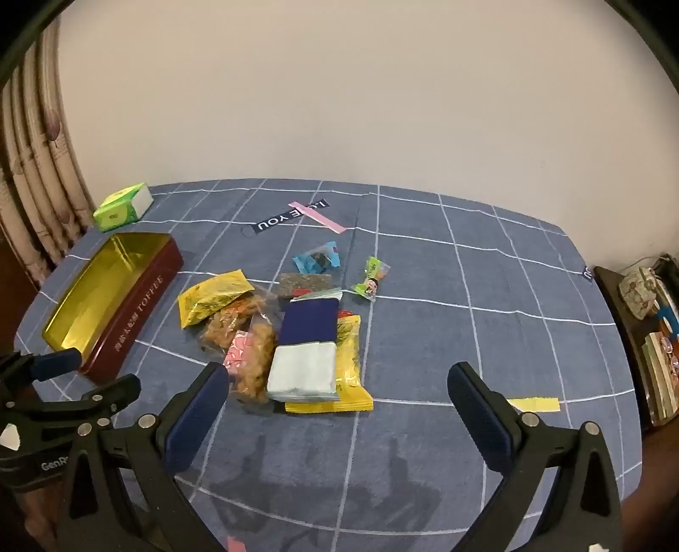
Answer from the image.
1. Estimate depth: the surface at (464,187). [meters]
0.467
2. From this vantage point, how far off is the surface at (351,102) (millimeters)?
395
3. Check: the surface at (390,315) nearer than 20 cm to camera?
No.
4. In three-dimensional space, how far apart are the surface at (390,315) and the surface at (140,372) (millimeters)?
300
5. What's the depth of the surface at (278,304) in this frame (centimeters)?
29.3
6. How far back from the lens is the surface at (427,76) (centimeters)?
33.0
